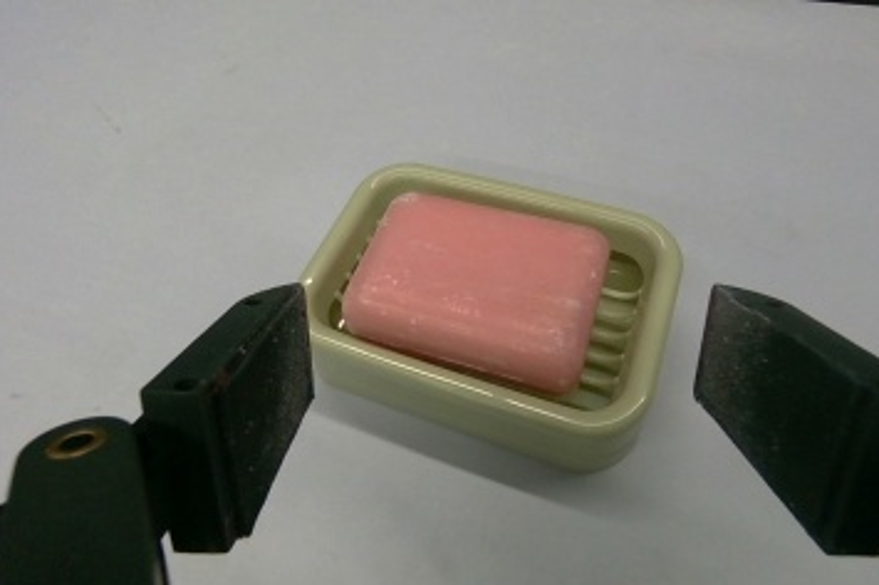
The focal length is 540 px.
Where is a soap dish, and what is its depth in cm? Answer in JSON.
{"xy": [575, 427], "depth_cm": 15.2}
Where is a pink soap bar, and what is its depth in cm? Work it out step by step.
Location: (476, 286)
Endpoints: (364, 253), (593, 316)
Span in pixels = sqrt((593 - 364)^2 + (316 - 253)^2) = 238 px
Real span ≈ 7.4 cm
Distance = focal length * real span / span in pixels = 540 * 7.4 / 238 = 16.8 cm
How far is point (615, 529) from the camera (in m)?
0.166
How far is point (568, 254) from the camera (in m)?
0.165
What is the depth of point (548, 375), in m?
0.154
